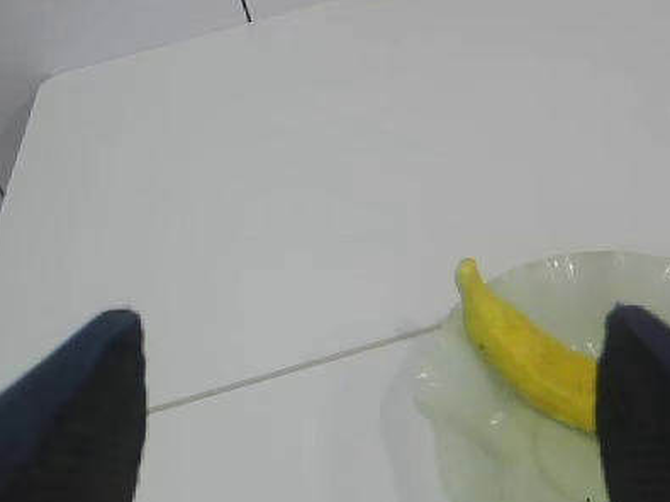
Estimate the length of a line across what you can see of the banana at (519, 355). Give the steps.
Real span ≈ 3.7 cm
Opposite edges: (503, 375), (541, 329)
Span in the image = √((541 − 503)² + (375 − 329)²) = 60 px
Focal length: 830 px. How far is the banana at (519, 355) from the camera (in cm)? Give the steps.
Depth = focal length × real span / span in the image = 830 × 3.7 / 60 = 51.2 cm
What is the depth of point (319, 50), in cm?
100.3
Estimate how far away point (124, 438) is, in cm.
11.1
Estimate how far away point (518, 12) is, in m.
0.967
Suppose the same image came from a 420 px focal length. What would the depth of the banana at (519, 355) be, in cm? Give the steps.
Depth = focal length × real span / span in the image = 420 × 3.7 / 60 = 25.9 cm
